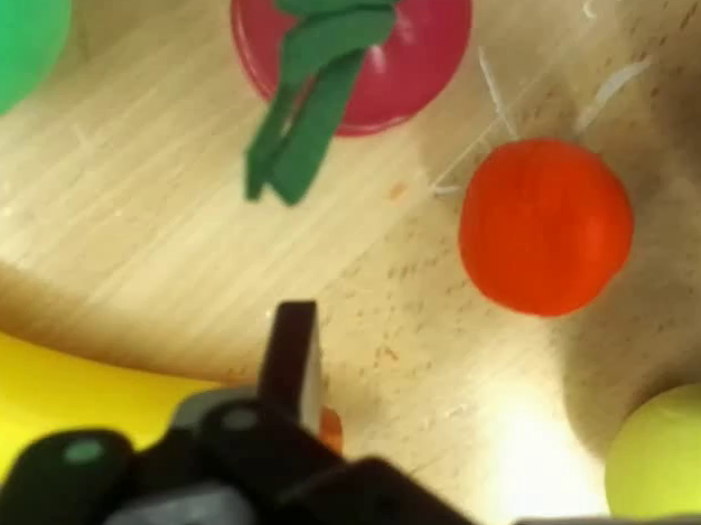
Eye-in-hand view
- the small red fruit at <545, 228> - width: 3.9 centimetres
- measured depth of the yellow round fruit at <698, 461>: 21.9 centimetres
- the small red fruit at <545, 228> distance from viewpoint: 17.5 centimetres
